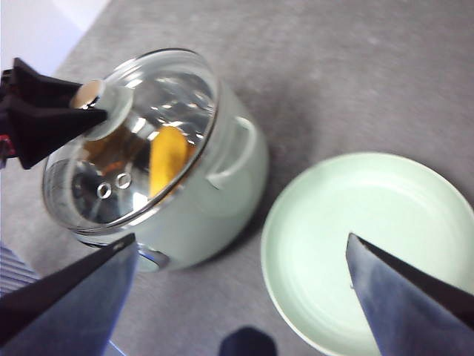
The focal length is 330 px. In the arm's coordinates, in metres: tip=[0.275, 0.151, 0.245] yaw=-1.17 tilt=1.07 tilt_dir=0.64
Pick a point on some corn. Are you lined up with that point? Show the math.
Corn: pixel (168, 158)
Spot straight below the gripper: (337, 346)
Error right in the picture ≈ -0.159 m
Error up in the picture ≈ 0.204 m
Picture right, in the arm's axes = (cos(yaw), sin(yaw)) = (cos(-1.17), sin(-1.17)) = (0.390, -0.921)
Picture up, in the arm's axes = (-sin(yaw), cos(yaw)) = (0.921, 0.390)
Move = error right × picture right + error up × picture up = -0.159 × (0.390, -0.921) + 0.204 × (0.921, 0.390) = (0.126, 0.226) m
Goal = tip + move = (0.275, 0.151) + (0.126, 0.226) = (0.401, 0.377) m
Length of the move = √(0.126² + 0.226²) = 0.259 m
Lined up (within 0.02 m)? 0.259 ≥ 0.02, so no
